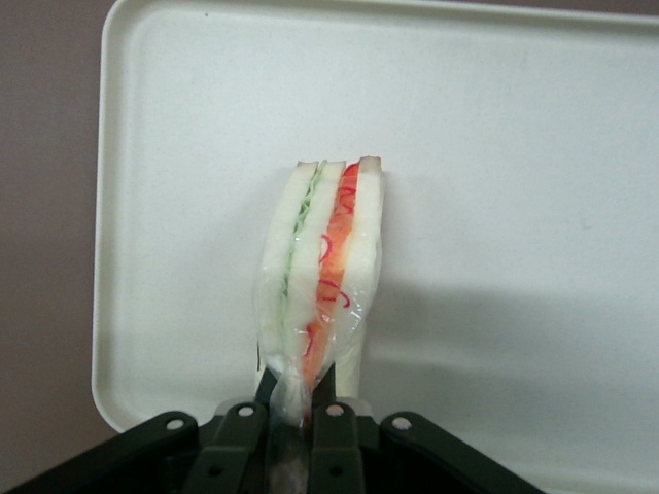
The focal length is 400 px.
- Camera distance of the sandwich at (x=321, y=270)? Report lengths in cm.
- Around 15.4 cm.
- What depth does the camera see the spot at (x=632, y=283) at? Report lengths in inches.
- Around 8.9 in.
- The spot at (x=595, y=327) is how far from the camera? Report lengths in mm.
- Around 229 mm.
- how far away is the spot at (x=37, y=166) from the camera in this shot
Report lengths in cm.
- Around 24.1 cm.
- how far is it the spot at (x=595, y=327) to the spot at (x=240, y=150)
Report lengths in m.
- Around 0.229 m.
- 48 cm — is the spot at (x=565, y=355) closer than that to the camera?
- Yep.
